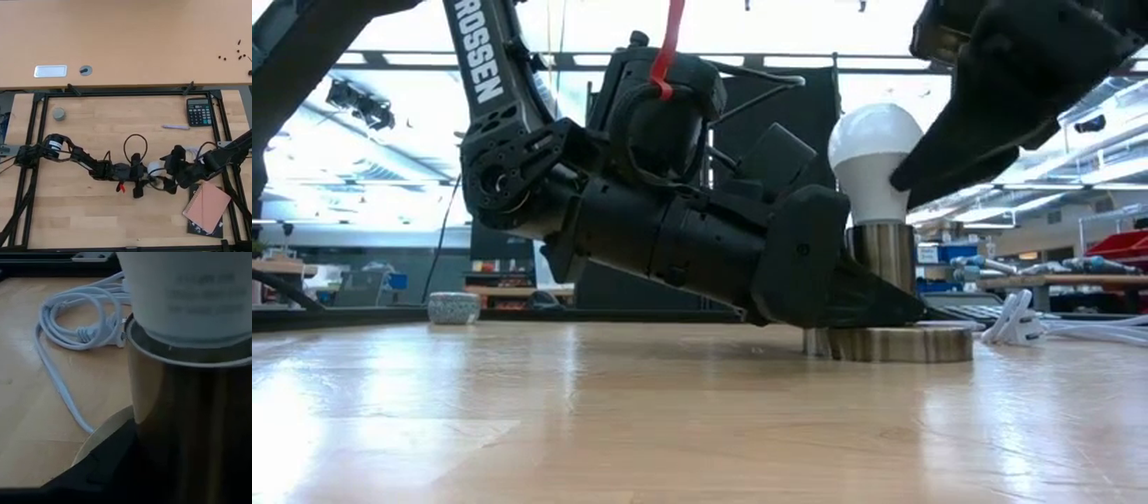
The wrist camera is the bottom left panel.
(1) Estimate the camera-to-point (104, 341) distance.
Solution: ~221 millimeters
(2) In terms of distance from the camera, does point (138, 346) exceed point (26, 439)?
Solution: Nope
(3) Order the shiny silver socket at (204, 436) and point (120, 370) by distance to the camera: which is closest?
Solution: The shiny silver socket at (204, 436)
